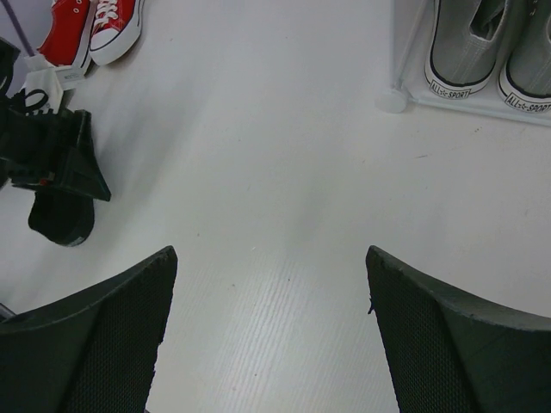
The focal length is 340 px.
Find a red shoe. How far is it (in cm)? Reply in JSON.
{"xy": [117, 25], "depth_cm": 56.6}
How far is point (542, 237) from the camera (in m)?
0.310
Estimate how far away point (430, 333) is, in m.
0.087
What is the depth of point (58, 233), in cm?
46.7
